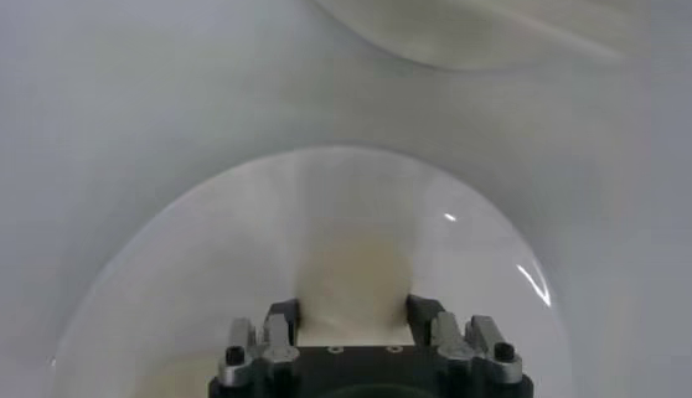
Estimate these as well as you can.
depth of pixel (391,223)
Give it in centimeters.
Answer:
25.8 cm, roughly.
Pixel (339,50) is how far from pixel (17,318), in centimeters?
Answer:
approx 24.2 cm
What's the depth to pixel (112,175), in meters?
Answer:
Its depth is about 0.228 m.
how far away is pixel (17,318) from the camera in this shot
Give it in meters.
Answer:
Approximately 0.210 m.
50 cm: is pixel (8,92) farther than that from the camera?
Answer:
no
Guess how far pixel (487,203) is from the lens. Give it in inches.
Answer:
Pixel (487,203) sits about 10.1 in away.
